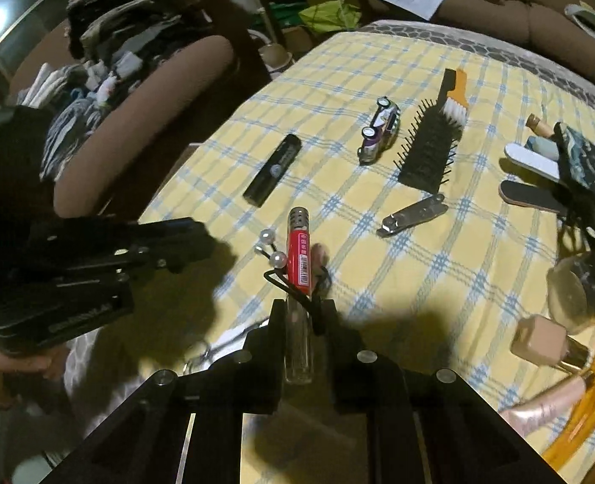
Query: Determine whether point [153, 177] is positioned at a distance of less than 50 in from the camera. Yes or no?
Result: Yes
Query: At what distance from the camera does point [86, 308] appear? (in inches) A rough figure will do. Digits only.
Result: 3
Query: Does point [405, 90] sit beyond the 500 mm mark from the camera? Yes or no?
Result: No
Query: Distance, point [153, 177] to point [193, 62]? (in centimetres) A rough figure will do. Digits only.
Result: 35
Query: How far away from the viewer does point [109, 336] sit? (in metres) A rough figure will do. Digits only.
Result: 0.20
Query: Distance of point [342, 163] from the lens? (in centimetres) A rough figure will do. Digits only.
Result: 20
